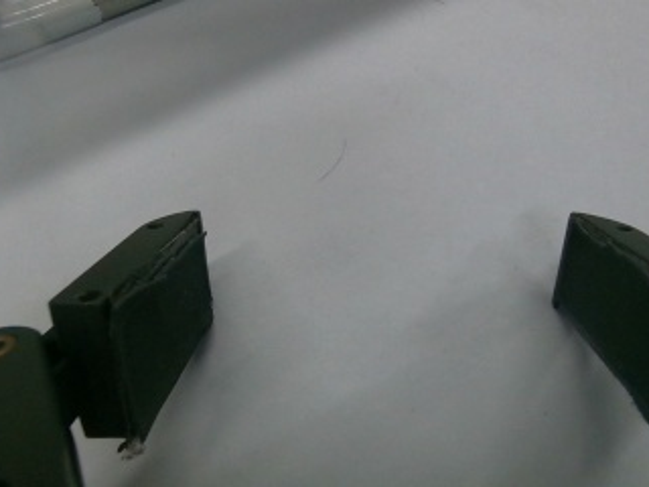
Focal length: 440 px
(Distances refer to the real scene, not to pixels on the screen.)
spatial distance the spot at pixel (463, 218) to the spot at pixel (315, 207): 3.8cm
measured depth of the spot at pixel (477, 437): 8.9cm
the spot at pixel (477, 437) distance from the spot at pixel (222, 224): 7.7cm
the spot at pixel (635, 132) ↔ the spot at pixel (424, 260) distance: 7.6cm
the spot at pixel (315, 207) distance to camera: 11.4cm
